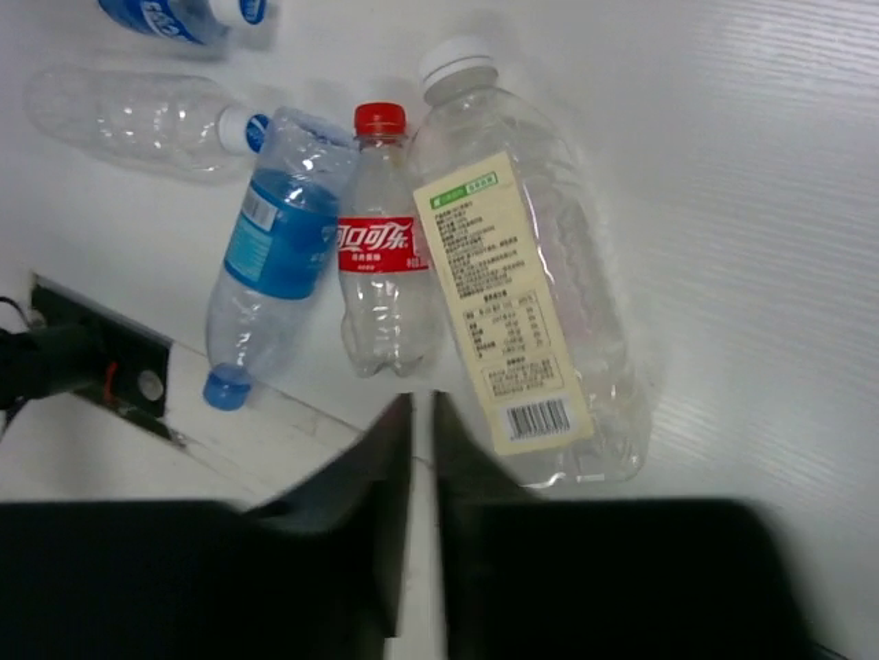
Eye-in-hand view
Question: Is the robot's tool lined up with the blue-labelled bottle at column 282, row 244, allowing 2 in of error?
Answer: no

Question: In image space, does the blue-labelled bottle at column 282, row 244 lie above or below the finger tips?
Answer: above

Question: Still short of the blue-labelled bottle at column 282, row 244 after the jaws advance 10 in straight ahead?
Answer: no

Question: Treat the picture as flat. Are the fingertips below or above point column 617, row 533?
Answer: above

